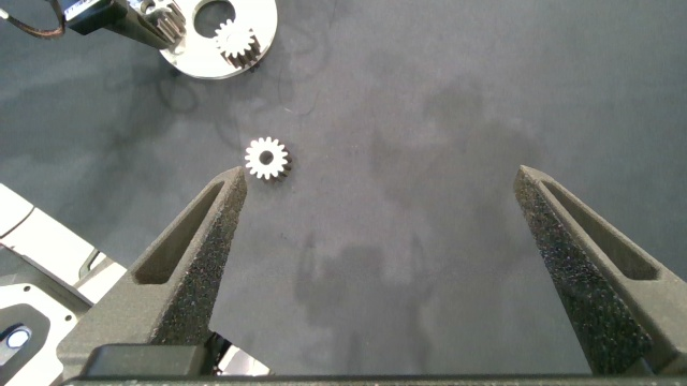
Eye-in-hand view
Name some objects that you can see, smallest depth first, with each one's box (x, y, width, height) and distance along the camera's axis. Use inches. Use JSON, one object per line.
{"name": "white gear", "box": [215, 20, 46, 49], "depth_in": 14.0}
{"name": "white gear", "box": [245, 137, 47, 44], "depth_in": 14.0}
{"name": "round silver metal plate", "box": [161, 0, 117, 79], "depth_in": 14.8}

